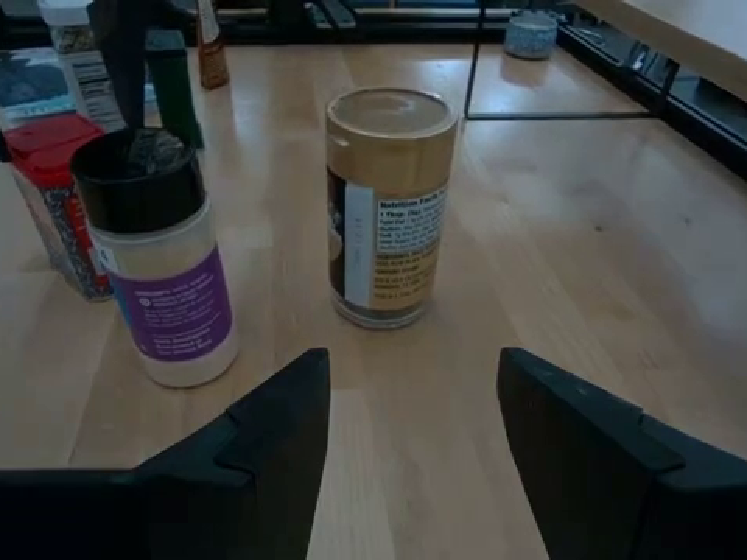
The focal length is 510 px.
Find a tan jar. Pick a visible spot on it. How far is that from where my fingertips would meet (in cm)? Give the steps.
Where the fingertips would meet: at (416, 365), depth ≈ 10.9 cm
Tan jar: at (392, 206), depth ≈ 22.4 cm
Forward = object depth - fingertip depth = 22.4 - 10.9 = 11.5 cm
Right of the fingertips ≈ 0.1 cm
Down from the fingertips ≈ -5.1 cm
Distance = sqrt(forward^2 + right^2 + down^2) = sqrt(11.5^2 + 0.1^2 + (-5.1)^2) = 12.6 cm
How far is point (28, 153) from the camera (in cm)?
24.4
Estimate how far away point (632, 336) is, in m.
0.278
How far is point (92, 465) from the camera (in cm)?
21.1
